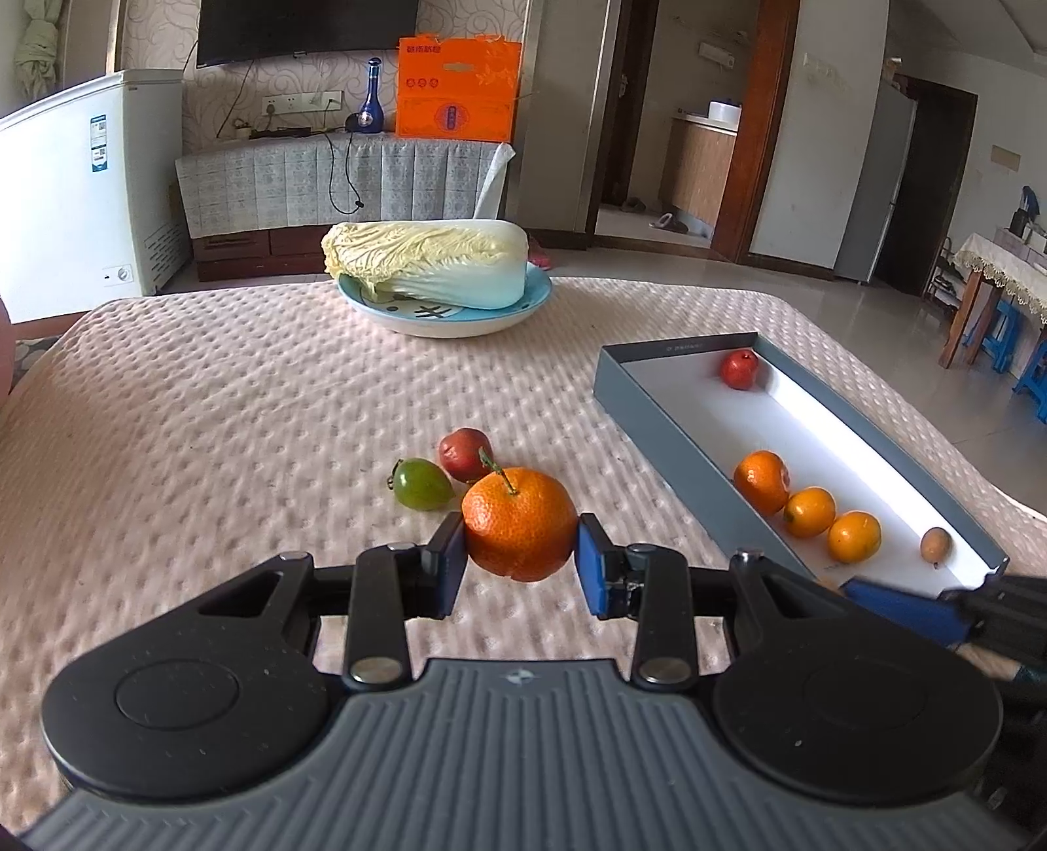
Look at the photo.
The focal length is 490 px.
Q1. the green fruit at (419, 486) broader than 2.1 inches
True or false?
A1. False

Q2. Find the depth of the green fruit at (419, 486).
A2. 24.7 centimetres

